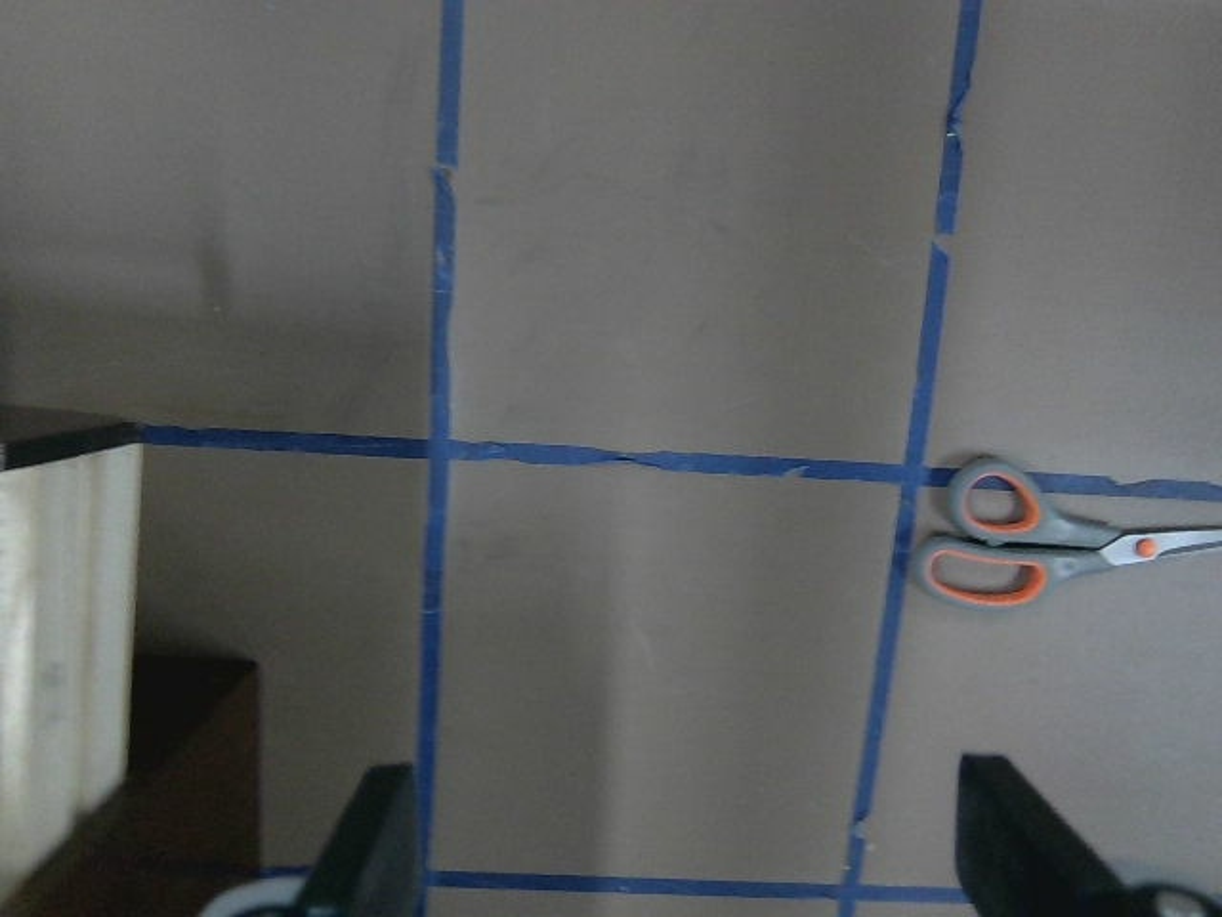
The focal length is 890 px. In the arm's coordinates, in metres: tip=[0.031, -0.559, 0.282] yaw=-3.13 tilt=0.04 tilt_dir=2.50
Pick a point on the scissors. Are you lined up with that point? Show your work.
Scissors: at (1062, 545)
Going straight down, the gripper lands at: (621, 495)
Gap right in the image: about 0.226 m
Gap up in the image: about -0.033 m
Image right, in the arm's axes = (cos(yaw), sin(yaw)) = (cos(-3.13), sin(-3.13)) = (-1.000, -0.012)
Image up, in the arm's axes = (-sin(yaw), cos(yaw)) = (0.012, -1.000)
Move = gap right * image right + gap up * image up = 0.226 * (-1.000, -0.012) + (-0.033) * (0.012, -1.000) = (-0.226, 0.030) m
Goal = tip + move = (0.031, -0.559) + (-0.226, 0.030) = (-0.195, -0.529) m
Distance to move = sqrt((-0.226)^2 + 0.030^2) = 0.228 m
Lined up (within 0.02 m)? 0.228 >= 0.02, so no
